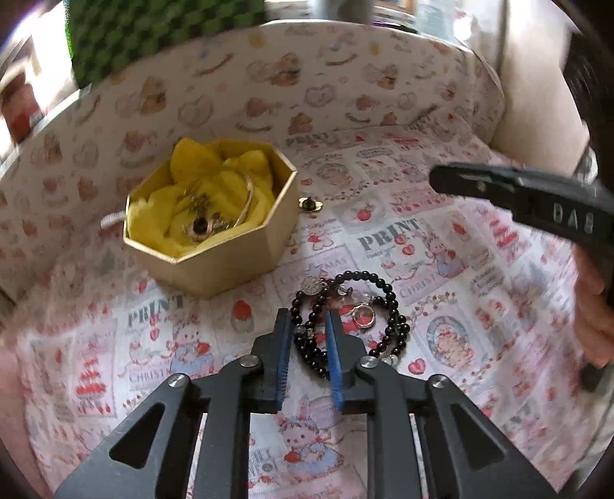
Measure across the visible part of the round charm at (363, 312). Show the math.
Actual size ≈ 1.5 cm
Endpoints: (363, 303), (363, 329)
Size in pixels = 329 - 303 = 26 px
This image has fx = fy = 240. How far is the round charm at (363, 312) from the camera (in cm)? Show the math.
Depth = focal length × actual size / size in pixels = 240 × 1.5 / 26 = 13.8 cm
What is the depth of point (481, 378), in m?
0.098
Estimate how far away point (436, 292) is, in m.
0.134
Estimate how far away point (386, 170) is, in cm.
20.7
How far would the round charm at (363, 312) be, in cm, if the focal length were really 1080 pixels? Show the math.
Depth = focal length × actual size / size in pixels = 1080 × 1.5 / 26 = 62.3 cm
